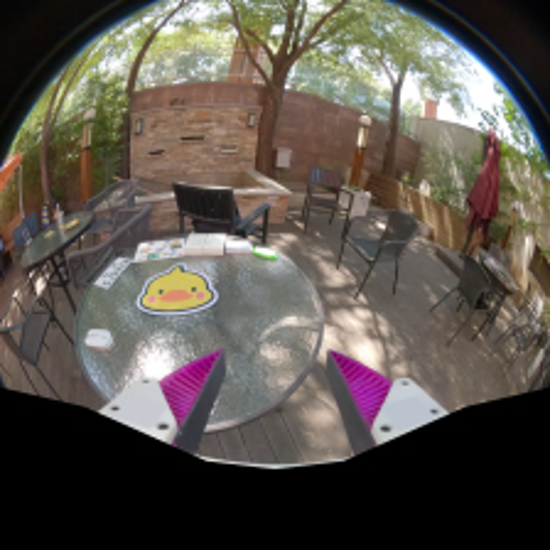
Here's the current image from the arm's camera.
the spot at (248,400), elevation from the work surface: 0.0 inches.
